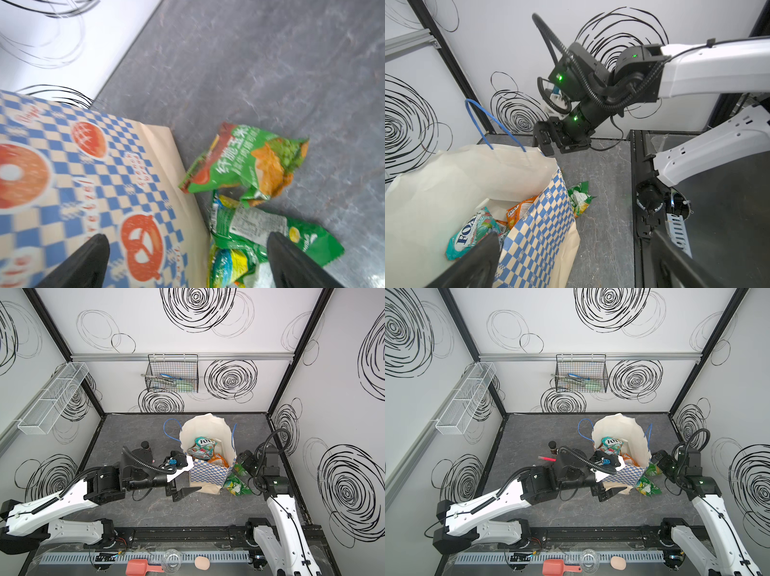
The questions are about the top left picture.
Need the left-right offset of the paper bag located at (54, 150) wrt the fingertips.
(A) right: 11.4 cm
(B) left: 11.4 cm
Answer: B
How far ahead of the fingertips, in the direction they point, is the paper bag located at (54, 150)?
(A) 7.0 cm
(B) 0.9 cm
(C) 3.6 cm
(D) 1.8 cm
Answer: A
